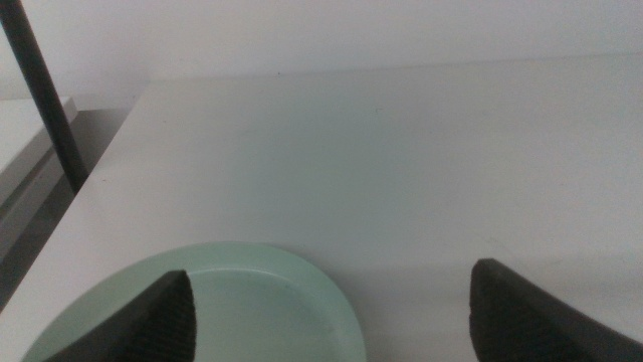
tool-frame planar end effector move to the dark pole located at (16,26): 24 cm to the left, then 6 cm up
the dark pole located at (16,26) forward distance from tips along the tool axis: 28 cm
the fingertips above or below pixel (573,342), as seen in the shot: above
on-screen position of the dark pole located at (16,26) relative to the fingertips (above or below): above
